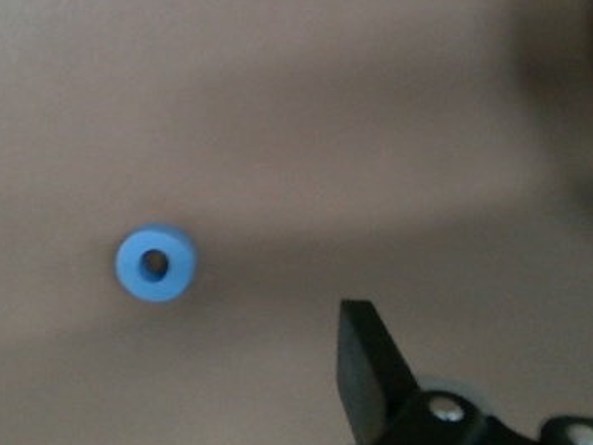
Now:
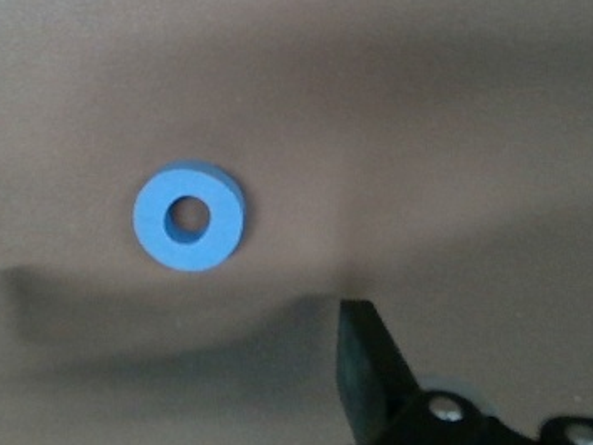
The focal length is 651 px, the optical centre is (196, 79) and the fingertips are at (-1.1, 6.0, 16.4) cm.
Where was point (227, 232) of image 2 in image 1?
[183, 273]
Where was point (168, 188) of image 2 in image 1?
[140, 244]
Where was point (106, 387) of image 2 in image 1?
[97, 402]
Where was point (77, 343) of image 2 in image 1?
[75, 358]
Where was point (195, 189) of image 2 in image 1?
[158, 245]
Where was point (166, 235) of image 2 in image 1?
[139, 276]
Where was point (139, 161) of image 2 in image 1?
[121, 223]
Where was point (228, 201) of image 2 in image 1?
[183, 252]
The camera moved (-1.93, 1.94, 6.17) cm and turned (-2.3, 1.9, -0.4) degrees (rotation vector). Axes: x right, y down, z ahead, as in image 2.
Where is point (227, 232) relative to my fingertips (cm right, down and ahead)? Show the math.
Match in image 1: (183, 273)
Lens distortion: small
With the camera's turn undone = (183, 273) rotated by (2.3, -1.9, 0.4) degrees = (160, 245)
Disparity in x = 160 - 227 = -67 px
Pixels from centre = 160 - 196 = -36 px
Depth = (focal length · move right - pixels from centre · move ahead) / disparity = (651 · (-1.93) - (-36) · 6.17) / (-67) = (-1256.43 - (-222.12)) / (-67) = -1034.31 / (-67) = 15.4 cm
Right of the camera = (x - centre x) · depth / focal length = (227 - 196) · 15.4 / 651 = 0.7 cm
Down from the camera = (y - centre y) · depth / focal length = (232 - 79) · 15.4 / 651 = 3.6 cm
Offset = (right, down, depth) - fingertips = (0.7, 3.6, 15.4) - (-1.1, 6.0, 16.4) = (1.8, -2.4, -1.0) cm
Between the fingers? no
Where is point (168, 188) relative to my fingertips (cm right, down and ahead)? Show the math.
Match in image 1: (140, 244)
Lens distortion: small
With the camera's turn undone = (140, 244) rotated by (2.3, -1.9, 0.4) degrees = (118, 216)
Disparity in x = 118 - 168 = -50 px
Pixels from centre = 118 - 196 = -78 px
Depth = (focal length · move right - pixels from centre · move ahead) / disparity = (651 · (-1.93) - (-78) · 6.17) / (-50) = (-1256.43 - (-481.26)) / (-50) = -775.17 / (-50) = 15.5 cm
Right of the camera = (x - centre x) · depth / focal length = (168 - 196) · 15.5 / 651 = -0.7 cm
Down from the camera = (y - centre y) · depth / focal length = (188 - 79) · 15.5 / 651 = 2.6 cm
Offset = (right, down, depth) - fingertips = (-0.7, 2.6, 15.5) - (-1.1, 6.0, 16.4) = (0.4, -3.4, -0.9) cm
Between the fingers? no
